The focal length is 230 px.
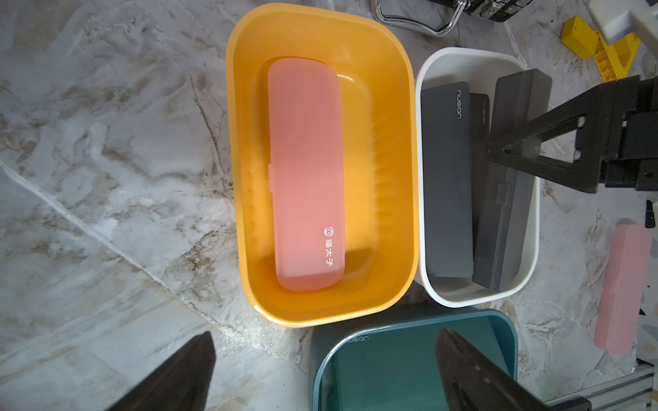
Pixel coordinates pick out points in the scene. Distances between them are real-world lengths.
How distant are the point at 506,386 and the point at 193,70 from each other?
11.59 inches

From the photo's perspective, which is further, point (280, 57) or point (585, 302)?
point (585, 302)

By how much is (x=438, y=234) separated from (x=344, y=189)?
0.115 metres

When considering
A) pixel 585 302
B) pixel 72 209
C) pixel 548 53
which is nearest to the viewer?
pixel 72 209

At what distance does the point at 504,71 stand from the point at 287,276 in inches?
12.32

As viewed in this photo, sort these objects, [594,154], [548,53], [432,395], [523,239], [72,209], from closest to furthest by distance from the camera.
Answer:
[594,154], [72,209], [432,395], [523,239], [548,53]

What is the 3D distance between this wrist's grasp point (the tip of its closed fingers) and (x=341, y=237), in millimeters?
151

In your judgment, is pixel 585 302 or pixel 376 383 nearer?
pixel 376 383

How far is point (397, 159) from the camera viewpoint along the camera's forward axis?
237 millimetres

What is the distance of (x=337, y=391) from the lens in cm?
20.8

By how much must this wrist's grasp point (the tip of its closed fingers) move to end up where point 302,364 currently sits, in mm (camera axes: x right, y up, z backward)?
(-26, -111, -169)

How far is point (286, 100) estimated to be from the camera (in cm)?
22.2

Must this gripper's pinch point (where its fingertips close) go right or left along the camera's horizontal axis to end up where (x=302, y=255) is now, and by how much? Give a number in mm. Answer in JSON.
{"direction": "left", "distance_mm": 23}

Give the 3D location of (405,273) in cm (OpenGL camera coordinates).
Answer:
(7.9, -5.5, -22.7)

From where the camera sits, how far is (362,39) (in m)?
0.212

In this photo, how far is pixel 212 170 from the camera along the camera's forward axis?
230mm

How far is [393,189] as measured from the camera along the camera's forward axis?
24.6 cm

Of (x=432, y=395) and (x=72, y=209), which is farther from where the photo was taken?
(x=432, y=395)

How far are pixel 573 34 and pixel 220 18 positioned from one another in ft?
1.612

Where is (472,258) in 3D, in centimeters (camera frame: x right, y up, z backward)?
(15.9, -4.5, -24.9)

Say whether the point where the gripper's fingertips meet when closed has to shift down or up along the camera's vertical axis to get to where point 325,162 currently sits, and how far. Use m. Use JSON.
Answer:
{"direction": "up", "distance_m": 0.100}

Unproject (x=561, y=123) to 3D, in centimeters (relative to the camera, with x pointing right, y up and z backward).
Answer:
(17.3, 6.2, -16.9)

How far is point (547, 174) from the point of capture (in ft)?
0.588

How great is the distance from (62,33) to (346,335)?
0.342 metres

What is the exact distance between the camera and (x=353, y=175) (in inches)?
10.52

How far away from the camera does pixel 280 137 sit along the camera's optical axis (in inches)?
8.74

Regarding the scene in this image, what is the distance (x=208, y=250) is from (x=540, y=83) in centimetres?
33.8
